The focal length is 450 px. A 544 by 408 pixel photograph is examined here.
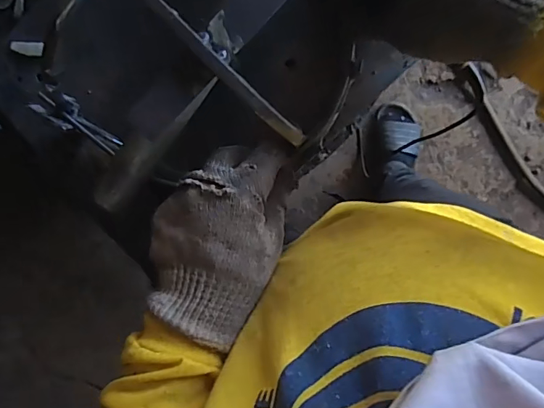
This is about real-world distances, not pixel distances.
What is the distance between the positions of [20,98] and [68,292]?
3.869 feet

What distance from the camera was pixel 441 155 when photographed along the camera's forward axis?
1196 mm

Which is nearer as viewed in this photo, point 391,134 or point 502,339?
point 502,339

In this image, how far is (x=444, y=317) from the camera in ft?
0.76

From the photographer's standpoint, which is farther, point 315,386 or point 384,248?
point 384,248

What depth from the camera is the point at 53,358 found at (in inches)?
57.04

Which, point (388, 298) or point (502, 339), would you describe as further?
point (388, 298)

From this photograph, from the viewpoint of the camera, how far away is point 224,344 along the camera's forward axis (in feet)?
0.96

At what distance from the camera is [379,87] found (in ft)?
1.22

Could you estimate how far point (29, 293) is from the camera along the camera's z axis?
1.38 m

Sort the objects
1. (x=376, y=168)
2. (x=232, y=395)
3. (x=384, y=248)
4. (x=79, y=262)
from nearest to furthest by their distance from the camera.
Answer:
(x=232, y=395)
(x=384, y=248)
(x=376, y=168)
(x=79, y=262)

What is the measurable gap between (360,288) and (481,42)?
15.7 centimetres

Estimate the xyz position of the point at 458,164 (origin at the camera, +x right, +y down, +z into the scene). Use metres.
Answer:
(0.468, -0.101, 1.202)

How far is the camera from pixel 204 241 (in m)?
0.29

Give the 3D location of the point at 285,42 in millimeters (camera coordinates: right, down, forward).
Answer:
(10, -134, 372)

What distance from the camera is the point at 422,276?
0.25 meters

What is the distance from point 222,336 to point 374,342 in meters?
0.10

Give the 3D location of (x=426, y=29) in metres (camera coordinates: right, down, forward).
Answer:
(0.095, -0.109, 0.290)

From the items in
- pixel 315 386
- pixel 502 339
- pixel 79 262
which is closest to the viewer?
pixel 502 339

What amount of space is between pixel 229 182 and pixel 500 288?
0.542 feet

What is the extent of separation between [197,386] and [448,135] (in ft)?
3.49

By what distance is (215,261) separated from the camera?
0.29 meters

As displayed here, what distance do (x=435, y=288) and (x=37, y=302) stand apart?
1.45m
